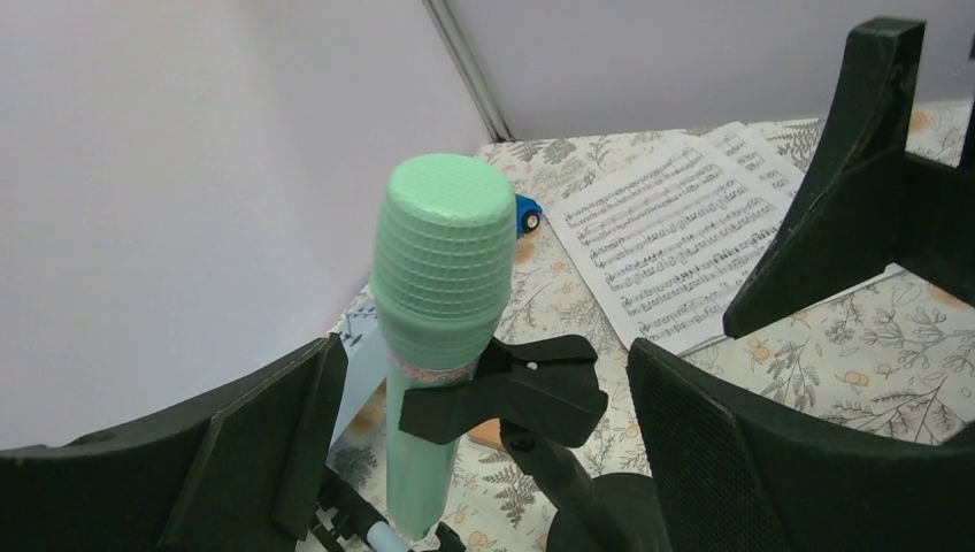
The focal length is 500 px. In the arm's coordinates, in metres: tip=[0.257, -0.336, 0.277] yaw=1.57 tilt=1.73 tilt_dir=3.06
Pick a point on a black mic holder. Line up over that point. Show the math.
Black mic holder: at (532, 388)
Where the gripper would land: (482, 343)
Error right in the image ≈ -0.002 m
Error up in the image ≈ 0.015 m (measured in the arm's xy plane; from this camera angle, the point appears below the landing spot)
Image right, in the arm's axes = (cos(yaw), sin(yaw)) = (cos(1.57), sin(1.57)) = (0.001, 1.000)
Image up, in the arm's axes = (-sin(yaw), cos(yaw)) = (-1.000, 0.001)
Move = error right × image right + error up × image up = -0.002 × (0.001, 1.000) + 0.015 × (-1.000, 0.001) = (-0.015, -0.002) m
New position = tip + move = (0.257, -0.336) + (-0.015, -0.002) = (0.242, -0.338) m
Distance to move = √((-0.015)² + (-0.002)²) = 0.015 m
Lined up before moving (within 0.02 m)? 0.015 < 0.02, so yes
